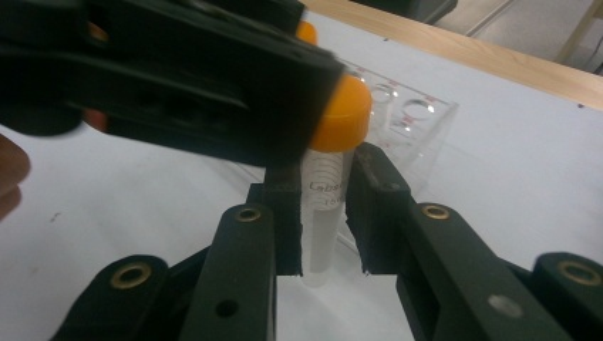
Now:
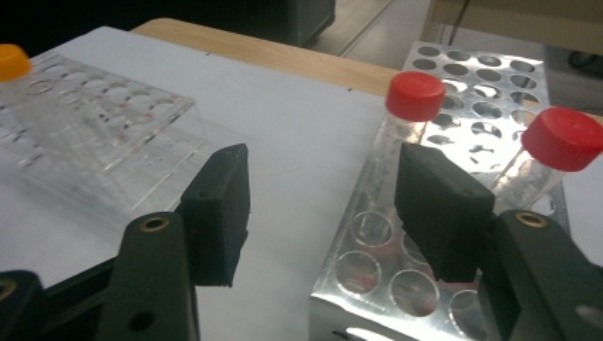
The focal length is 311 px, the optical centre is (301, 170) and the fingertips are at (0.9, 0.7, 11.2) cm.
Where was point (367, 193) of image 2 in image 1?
out of view
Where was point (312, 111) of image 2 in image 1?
[533, 128]
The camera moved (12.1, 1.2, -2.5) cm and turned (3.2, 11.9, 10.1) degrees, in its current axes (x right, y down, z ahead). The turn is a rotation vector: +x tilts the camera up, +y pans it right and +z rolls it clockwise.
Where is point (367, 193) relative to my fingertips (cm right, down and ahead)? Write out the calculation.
Same point in image 1: out of view, so can't triangulate
Depth by eye: about 16.0 cm
Right of the camera = (x - centre x) * depth / focal length = (367 - 301) * 16.0 / 311 = 3.4 cm
Down from the camera = (y - centre y) * depth / focal length = (193 - 170) * 16.0 / 311 = 1.2 cm
Offset = (right, down, depth) - fingertips = (3.4, 1.2, 16.0) - (0.9, 0.7, 11.2) = (2.5, 0.5, 4.8) cm
Would the fingertips close on that exact spot? no
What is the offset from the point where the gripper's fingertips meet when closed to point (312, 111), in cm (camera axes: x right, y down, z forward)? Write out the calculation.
Same point in image 1: (533, 128)
Lens distortion: small
With the camera's turn undone = (533, 128) rotated by (-3.2, -11.9, -10.1) degrees = (436, 119)
Disparity in x = 436 - 312 = 124 px
Pixels from centre = 436 - 301 = 135 px
Depth = (focal length * move right - pixels from centre * move ahead) / disparity = (311 * 12.1 - 135 * (-2.5)) / 124 = (3763.1 - (-337.5)) / 124 = 4100.6 / 124 = 33.1 cm
Right of the camera = (x - centre x) * depth / focal length = (312 - 301) * 33.1 / 311 = 1.2 cm
Down from the camera = (y - centre y) * depth / focal length = (111 - 170) * 33.1 / 311 = -6.3 cm
Offset = (right, down, depth) - fingertips = (1.2, -6.3, 33.1) - (0.9, 0.7, 11.2) = (0.3, -7.0, 21.9) cm
Would the fingertips close on that exact spot? no
